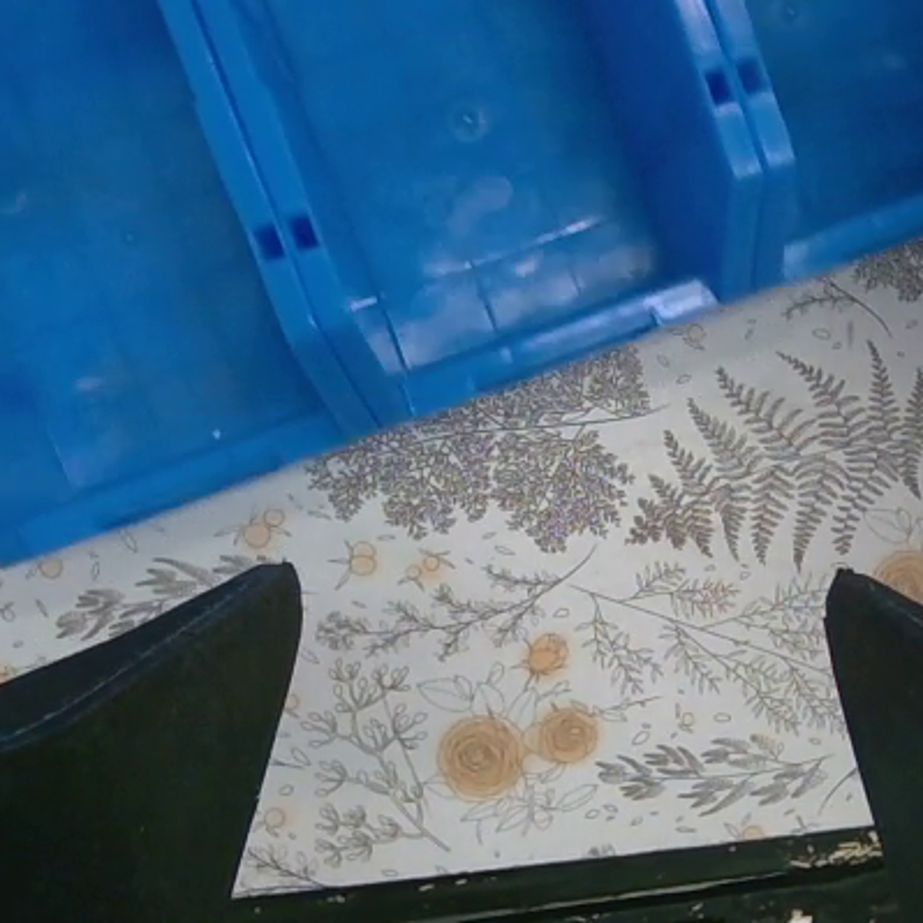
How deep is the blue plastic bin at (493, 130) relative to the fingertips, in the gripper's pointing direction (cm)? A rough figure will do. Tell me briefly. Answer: Approx. 29 cm.
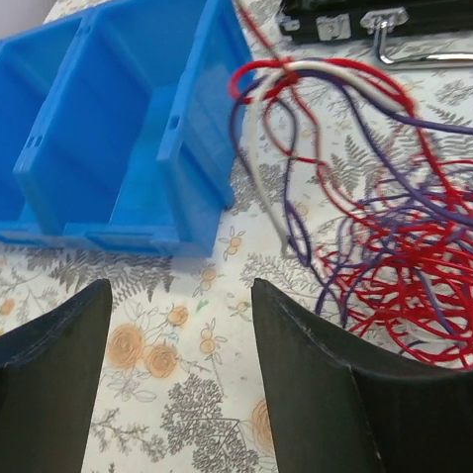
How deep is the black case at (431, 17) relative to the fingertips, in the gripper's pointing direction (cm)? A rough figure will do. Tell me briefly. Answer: Approx. 27 cm.
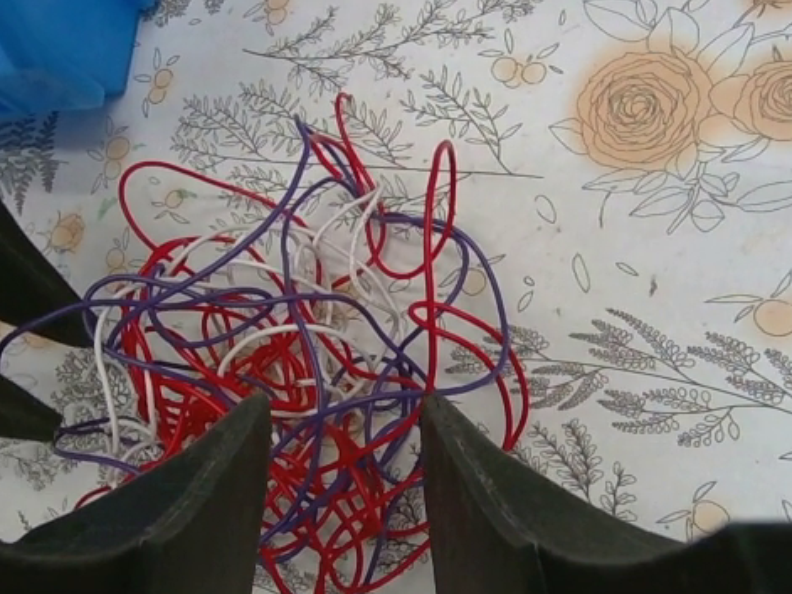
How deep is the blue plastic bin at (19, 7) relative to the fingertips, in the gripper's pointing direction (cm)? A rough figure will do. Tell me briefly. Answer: Approx. 15 cm.
